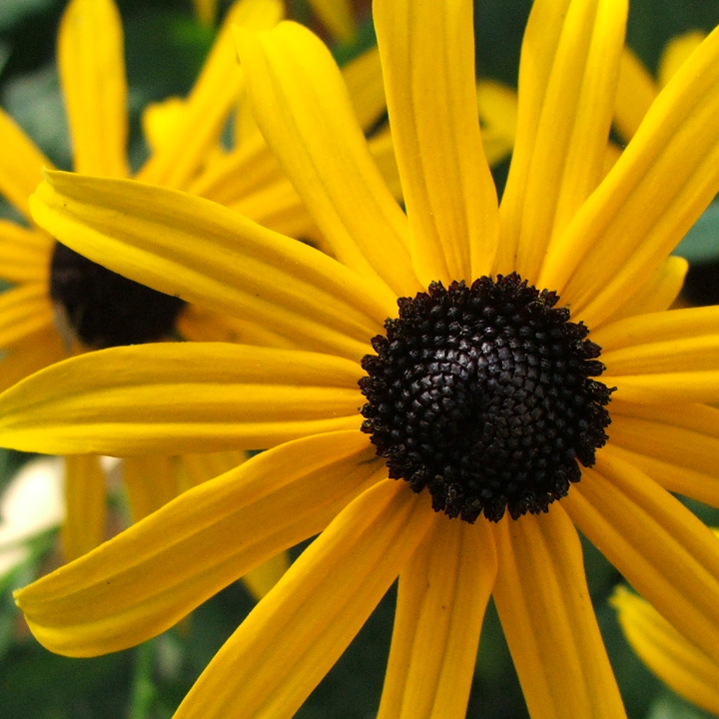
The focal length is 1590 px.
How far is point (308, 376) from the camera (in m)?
0.106
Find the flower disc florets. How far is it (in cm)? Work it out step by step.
Pixel: (486, 396)
Edge pixels: (386, 328), (589, 465)
Span in pixels = √((589 - 386)² + (465 - 328)²) = 245 px
True span ≈ 1.6 cm
Distance from the camera = focal length · true span / span in pixels = 1590 · 1.6 / 245 = 10.4 cm
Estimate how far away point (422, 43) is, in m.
0.106
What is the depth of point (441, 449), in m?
0.104
